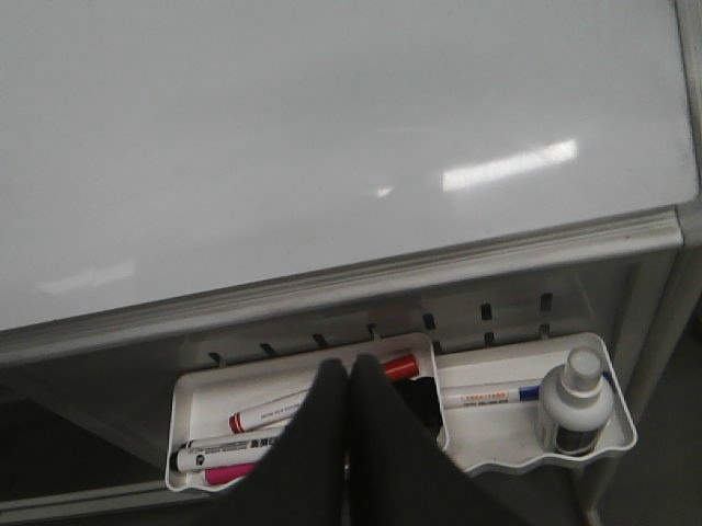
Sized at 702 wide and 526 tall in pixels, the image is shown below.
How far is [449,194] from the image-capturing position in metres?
0.24

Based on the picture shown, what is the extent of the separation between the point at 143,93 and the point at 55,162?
0.187ft

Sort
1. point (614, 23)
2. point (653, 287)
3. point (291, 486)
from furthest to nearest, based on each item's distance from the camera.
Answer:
point (653, 287) → point (614, 23) → point (291, 486)

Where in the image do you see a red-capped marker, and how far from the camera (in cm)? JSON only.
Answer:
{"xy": [274, 410], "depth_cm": 38.3}

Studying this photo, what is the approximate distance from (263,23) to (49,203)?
13.8 cm

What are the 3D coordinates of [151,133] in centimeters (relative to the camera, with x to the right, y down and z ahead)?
(-9.7, -5.6, 25.7)

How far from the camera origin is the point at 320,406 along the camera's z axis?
0.09m

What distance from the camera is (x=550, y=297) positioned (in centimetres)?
34.4

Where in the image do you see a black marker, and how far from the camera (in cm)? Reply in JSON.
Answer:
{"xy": [225, 449], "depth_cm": 38.0}

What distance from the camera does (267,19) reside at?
0.24 meters

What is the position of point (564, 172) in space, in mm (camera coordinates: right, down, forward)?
(90, -34, 233)

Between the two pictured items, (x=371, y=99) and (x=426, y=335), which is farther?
(x=426, y=335)

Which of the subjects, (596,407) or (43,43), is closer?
(43,43)

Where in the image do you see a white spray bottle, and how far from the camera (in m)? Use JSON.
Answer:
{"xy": [574, 402], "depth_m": 0.298}

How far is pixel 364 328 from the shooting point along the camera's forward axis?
0.39 meters

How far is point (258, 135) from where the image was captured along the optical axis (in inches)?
9.84

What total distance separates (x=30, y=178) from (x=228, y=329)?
123 millimetres

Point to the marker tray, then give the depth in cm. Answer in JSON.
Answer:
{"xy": [199, 393], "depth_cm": 41.6}

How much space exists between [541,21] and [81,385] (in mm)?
388

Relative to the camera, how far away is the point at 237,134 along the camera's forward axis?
9.89 inches

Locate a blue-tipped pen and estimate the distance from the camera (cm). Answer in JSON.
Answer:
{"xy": [487, 393], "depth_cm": 39.2}

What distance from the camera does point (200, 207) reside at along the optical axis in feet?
0.85
